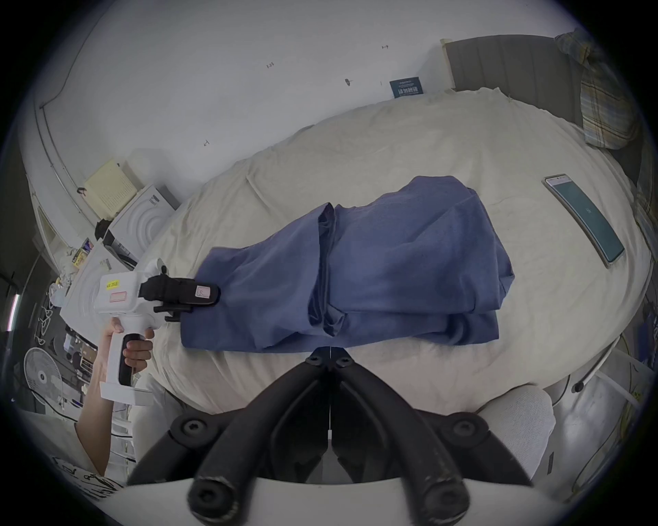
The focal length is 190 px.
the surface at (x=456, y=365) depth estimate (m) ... 0.12
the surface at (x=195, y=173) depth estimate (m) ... 1.16
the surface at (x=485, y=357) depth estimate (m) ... 0.11
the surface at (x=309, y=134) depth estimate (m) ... 0.70
